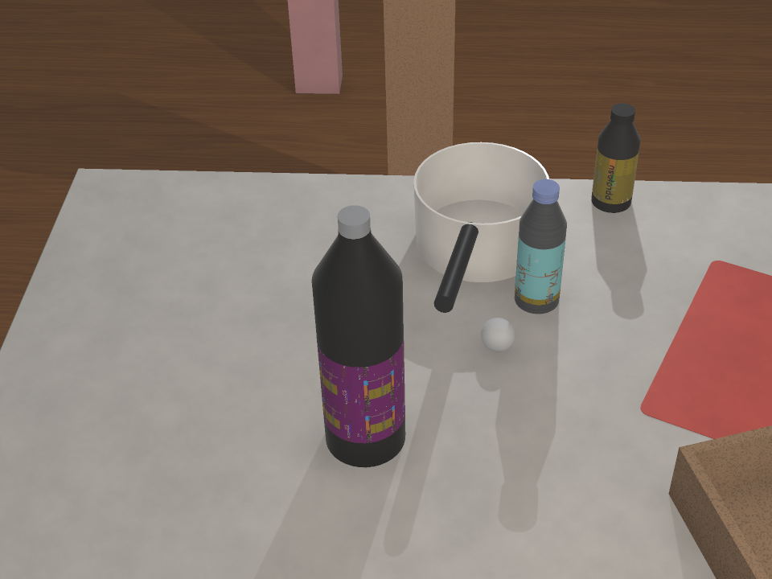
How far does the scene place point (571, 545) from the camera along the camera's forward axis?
118.5cm

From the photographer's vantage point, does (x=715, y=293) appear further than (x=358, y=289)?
Yes

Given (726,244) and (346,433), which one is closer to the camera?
(346,433)

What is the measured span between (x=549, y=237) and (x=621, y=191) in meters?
0.242

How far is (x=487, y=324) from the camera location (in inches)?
54.00

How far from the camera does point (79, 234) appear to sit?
1.567 metres

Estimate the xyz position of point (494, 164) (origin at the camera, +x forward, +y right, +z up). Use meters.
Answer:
(1.553, 0.142, 0.164)

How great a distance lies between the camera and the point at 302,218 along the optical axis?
158.1 centimetres

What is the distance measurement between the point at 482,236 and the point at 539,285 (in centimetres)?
9.2

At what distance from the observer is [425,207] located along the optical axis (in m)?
1.443

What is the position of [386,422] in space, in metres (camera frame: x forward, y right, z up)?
(1.227, 0.000, -0.138)

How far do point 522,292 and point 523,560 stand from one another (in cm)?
36.5

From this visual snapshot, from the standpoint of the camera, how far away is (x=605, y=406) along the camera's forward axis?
1.321 meters

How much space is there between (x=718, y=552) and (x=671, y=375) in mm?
267

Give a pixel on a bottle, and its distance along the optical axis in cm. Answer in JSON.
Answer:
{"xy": [360, 344], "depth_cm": 113.9}

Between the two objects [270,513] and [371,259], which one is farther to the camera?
[270,513]

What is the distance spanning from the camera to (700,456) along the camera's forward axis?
1.179 metres

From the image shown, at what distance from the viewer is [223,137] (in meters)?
3.045
